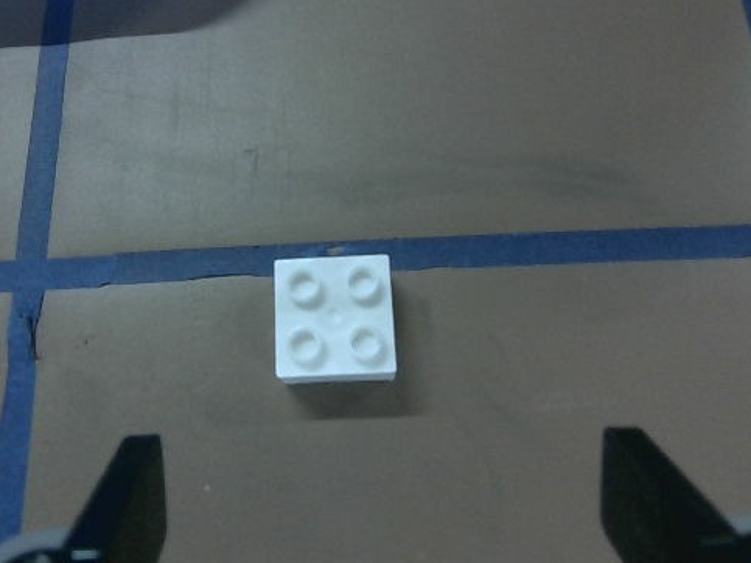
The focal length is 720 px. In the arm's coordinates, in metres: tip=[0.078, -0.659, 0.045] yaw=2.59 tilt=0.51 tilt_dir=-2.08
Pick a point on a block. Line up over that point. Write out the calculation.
Block: pixel (333, 314)
Spot straight below the gripper: (373, 458)
Gap right in the picture ≈ -0.009 m
Gap up in the picture ≈ 0.036 m
Picture right, in the arm's axes = (cos(yaw), sin(yaw)) = (cos(2.59), sin(2.59)) = (-0.852, 0.524)
Picture up, in the arm's axes = (-sin(yaw), cos(yaw)) = (-0.524, -0.852)
Move = gap right × picture right + gap up × picture up = -0.009 × (-0.852, 0.524) + 0.036 × (-0.524, -0.852) = (-0.011, -0.035) m
New position = tip + move = (0.078, -0.659) + (-0.011, -0.035) = (0.067, -0.694) m
Distance to move = √((-0.011)² + (-0.035)²) = 0.037 m
Lined up to begin with (within 0.02 m)? 0.037 ≥ 0.02, so no
